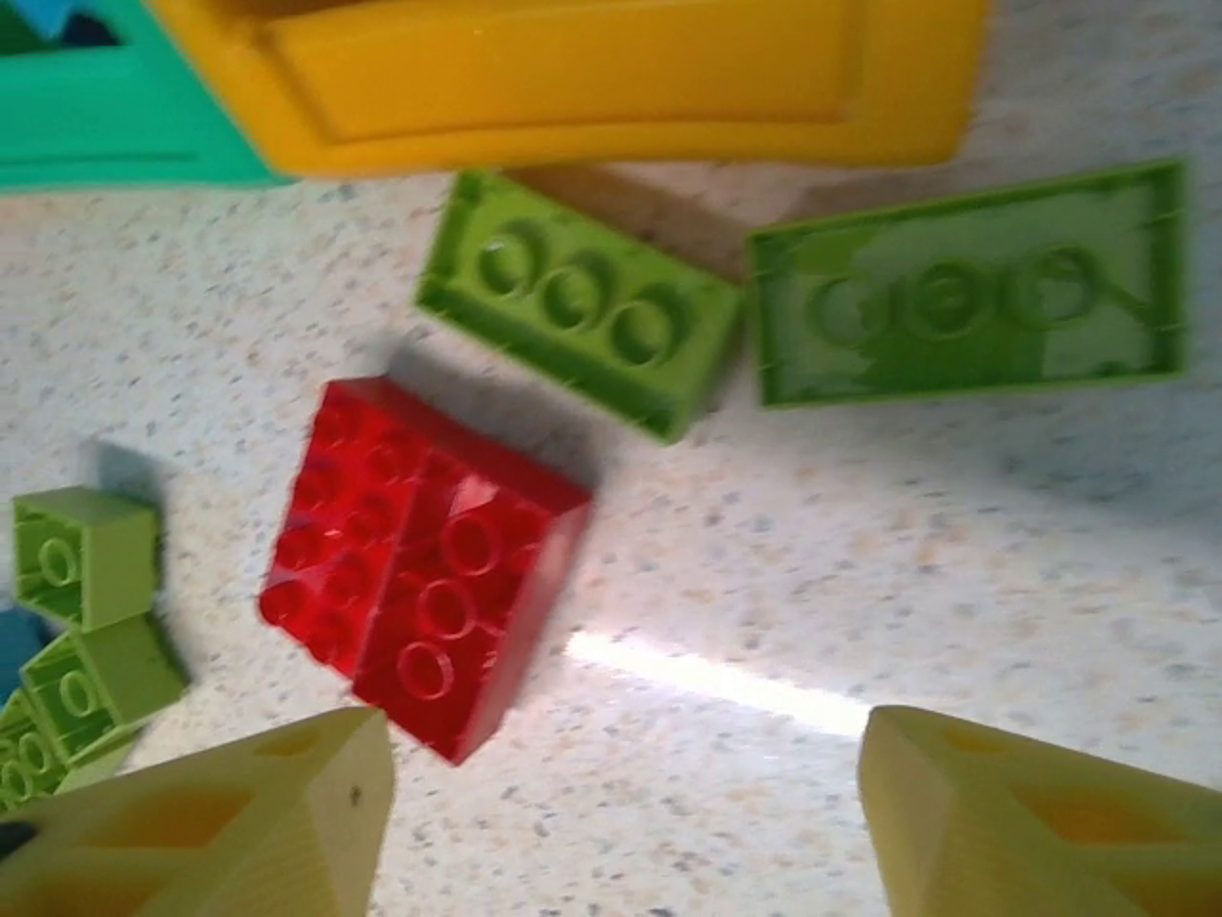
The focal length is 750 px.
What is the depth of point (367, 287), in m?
0.178
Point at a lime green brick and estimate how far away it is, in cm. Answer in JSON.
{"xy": [617, 319], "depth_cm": 14.3}
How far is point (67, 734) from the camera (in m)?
0.217
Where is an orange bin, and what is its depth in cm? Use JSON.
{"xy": [340, 86], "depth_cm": 12.2}
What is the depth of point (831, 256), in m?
0.129
